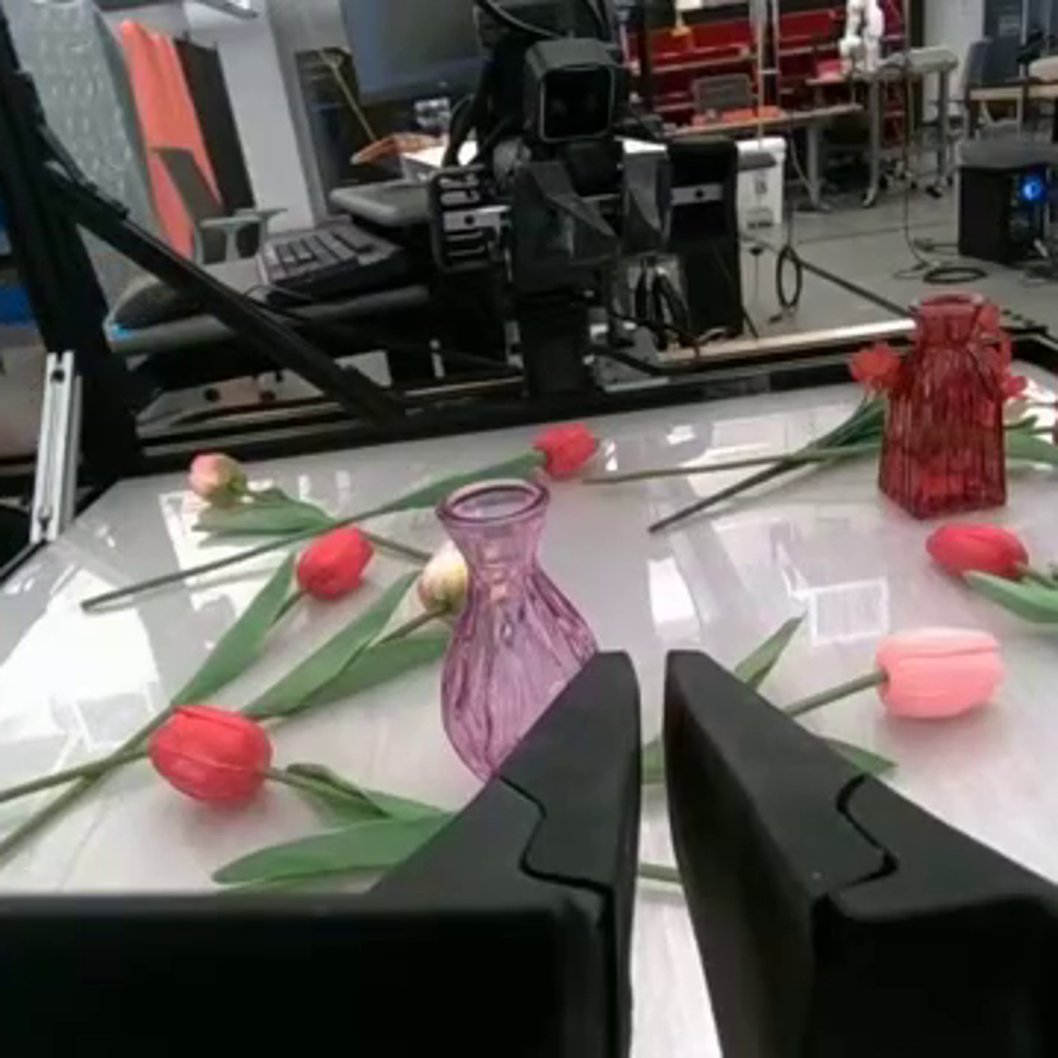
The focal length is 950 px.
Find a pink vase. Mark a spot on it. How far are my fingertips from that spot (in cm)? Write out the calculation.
Where the fingertips would meet: at (651, 695), depth ≈ 10.9 cm
Pink vase: at (524, 645), depth ≈ 32.0 cm
Forward = object depth - fingertip depth = 32.0 - 10.9 = 21.1 cm
Right of the fingertips ≈ -2.2 cm
Down from the fingertips ≈ 1.9 cm
Straight-line distance = sqrt(forward^2 + right^2 + down^2) = sqrt(21.1^2 + (-2.2)^2 + 1.9^2) = 21.3 cm
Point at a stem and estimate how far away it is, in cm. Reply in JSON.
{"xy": [871, 680], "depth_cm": 35.7}
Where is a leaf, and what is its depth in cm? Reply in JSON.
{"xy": [348, 645], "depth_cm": 43.6}
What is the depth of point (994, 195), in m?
4.482
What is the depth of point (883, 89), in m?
4.831
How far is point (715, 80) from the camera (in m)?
4.687
